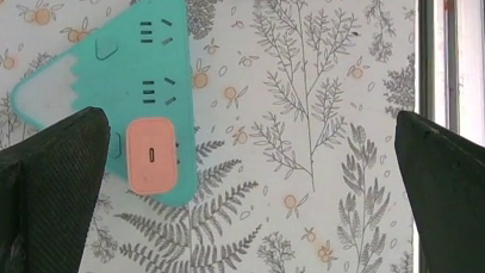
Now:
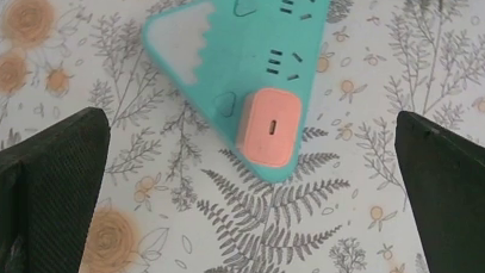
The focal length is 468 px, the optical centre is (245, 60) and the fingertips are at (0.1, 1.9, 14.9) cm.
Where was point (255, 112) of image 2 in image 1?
[131, 145]
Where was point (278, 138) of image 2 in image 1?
[159, 164]
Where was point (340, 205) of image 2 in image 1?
[255, 206]
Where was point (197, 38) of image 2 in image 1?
[66, 92]
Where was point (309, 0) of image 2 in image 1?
[166, 25]
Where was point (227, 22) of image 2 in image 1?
[92, 68]
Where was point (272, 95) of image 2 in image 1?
[143, 125]
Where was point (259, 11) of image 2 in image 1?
[120, 48]
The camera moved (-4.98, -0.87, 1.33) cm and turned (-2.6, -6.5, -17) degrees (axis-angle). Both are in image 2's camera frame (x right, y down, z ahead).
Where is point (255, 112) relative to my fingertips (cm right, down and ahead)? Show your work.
Same point in image 1: (131, 145)
Lens distortion: small
Without the rotation = (131, 145) rotated by (2.6, 6.5, 17) degrees = (170, 94)
Parallax in x = 170 − 255 = -85 px
Pixels from centre = 170 − 245 = -75 px
Depth = (focal length × move right − pixels from centre × move ahead) ÷ parallax = (468 × (-4.98) − (-75) × 1.33) ÷ (-85) = (-2330.64 − (-99.75)) ÷ (-85) = -2230.89 ÷ (-85) = 26.2 cm
Right of the camera = (x − centre x) × depth ÷ focal length = (255 − 245) × 26.2 ÷ 468 = 0.6 cm
Down from the camera = (y − centre y) × depth ÷ focal length = (112 − 60) × 26.2 ÷ 468 = 2.9 cm
From the fingertips = (right, down, depth) − fingertips = (0.6, 2.9, 26.2) − (0.1, 1.9, 14.9) = (0.5, 1.0, 11.3) cm
Between the fingers? no
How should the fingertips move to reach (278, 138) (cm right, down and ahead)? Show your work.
Same point in image 1: (159, 164)
Lens distortion: small
Without the rotation = (159, 164) rotated by (2.6, 6.5, 17) degrees = (190, 119)
Parallax in x = 190 − 278 = -88 px
Pixels from centre = 190 − 245 = -55 px
Depth = (focal length × move right − pixels from centre × move ahead) ÷ parallax = (468 × (-4.98) − (-55) × 1.33) ÷ (-88) = (-2330.64 − (-73.15)) ÷ (-88) = -2257.49 ÷ (-88) = 25.7 cm
Right of the camera = (x − centre x) × depth ÷ focal length = (278 − 245) × 25.7 ÷ 468 = 1.8 cm
Down from the camera = (y − centre y) × depth ÷ focal length = (138 − 60) × 25.7 ÷ 468 = 4.3 cm
From the fingertips = (right, down, depth) − fingertips = (1.8, 4.3, 25.7) − (0.1, 1.9, 14.9) = (1.7, 2.4, 10.8) cm
Between the fingers? no
